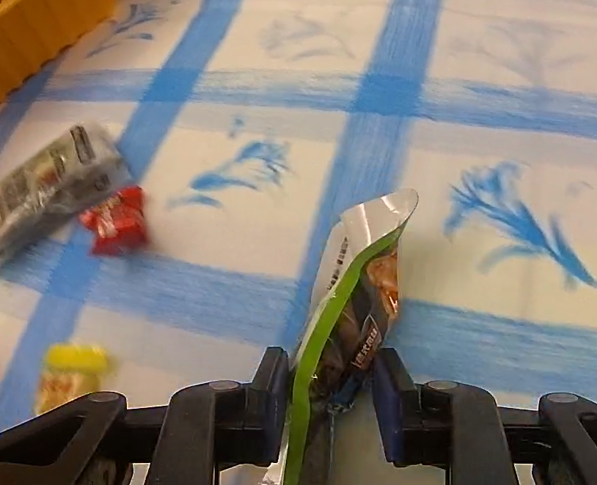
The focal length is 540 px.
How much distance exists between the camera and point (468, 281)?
18.7 cm

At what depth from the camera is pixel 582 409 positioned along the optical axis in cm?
8.0

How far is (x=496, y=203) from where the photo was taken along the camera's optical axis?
0.657 ft

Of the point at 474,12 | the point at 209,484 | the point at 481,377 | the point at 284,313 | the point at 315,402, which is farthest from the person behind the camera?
the point at 474,12

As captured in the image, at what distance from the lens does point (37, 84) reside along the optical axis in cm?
31.7

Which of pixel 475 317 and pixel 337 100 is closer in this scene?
pixel 475 317

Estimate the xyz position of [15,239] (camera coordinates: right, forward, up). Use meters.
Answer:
(-0.132, 0.232, 0.001)

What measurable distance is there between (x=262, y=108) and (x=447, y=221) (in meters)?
0.106

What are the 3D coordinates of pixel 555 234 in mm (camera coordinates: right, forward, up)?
(95, 188, 3)

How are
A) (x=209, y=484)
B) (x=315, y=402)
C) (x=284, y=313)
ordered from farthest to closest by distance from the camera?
(x=284, y=313) > (x=315, y=402) > (x=209, y=484)

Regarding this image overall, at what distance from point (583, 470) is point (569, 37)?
237 millimetres

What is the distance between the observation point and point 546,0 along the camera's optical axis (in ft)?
0.824

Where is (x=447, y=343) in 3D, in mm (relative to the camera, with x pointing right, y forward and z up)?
(50, 178, -34)

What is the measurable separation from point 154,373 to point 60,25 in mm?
238

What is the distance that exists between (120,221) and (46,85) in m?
0.163

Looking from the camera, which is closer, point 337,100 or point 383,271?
point 383,271

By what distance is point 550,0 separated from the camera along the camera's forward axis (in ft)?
0.822

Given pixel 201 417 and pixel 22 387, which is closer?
pixel 201 417

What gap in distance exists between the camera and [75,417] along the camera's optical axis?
0.084 meters

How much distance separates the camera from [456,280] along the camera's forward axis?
0.620 ft

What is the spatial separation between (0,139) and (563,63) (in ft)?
1.042

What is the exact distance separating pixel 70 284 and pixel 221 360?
8.4 cm

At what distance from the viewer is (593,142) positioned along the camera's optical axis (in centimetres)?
20.3
